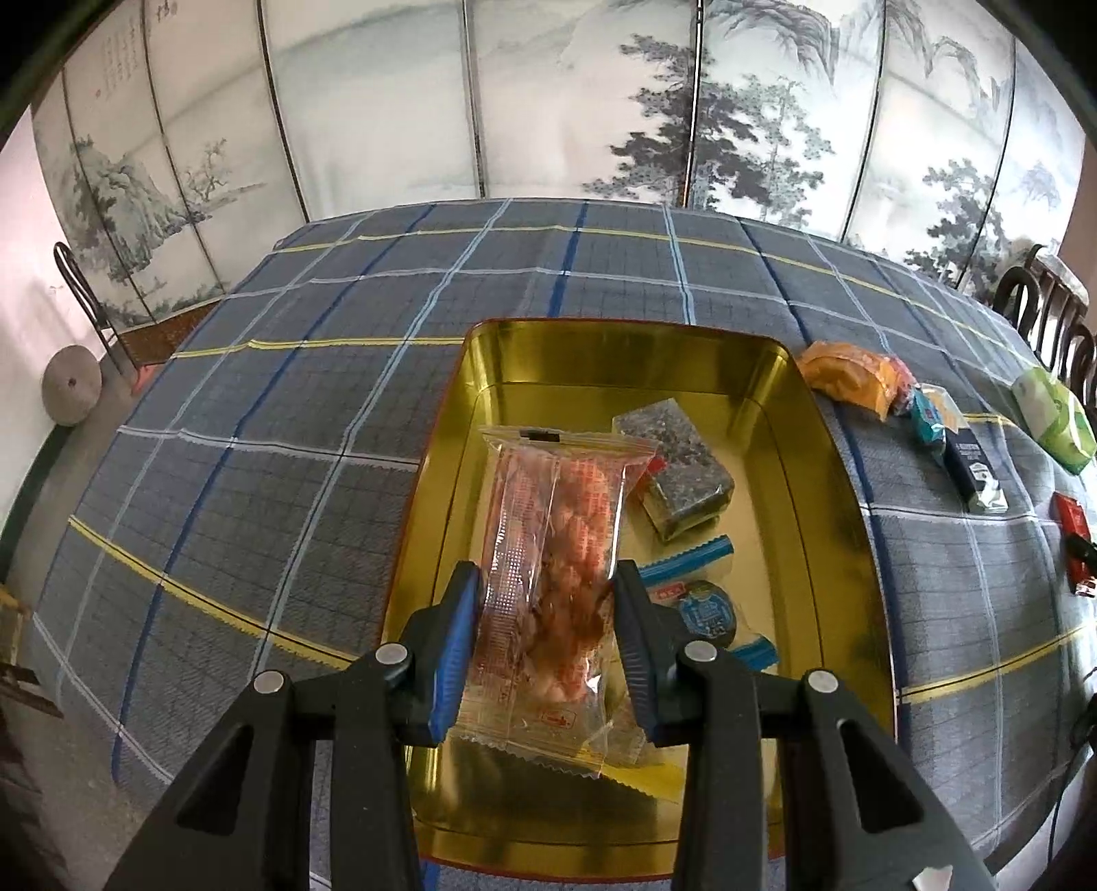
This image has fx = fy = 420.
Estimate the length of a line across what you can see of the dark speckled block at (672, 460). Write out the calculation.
Real size ≈ 6.2 cm
Edges: (645, 406), (703, 522)
Apparent size = √((703 − 645)² + (522 − 406)²) = 130 px
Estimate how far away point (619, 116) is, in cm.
67.7
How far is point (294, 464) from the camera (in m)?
0.225
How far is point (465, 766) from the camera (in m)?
0.132
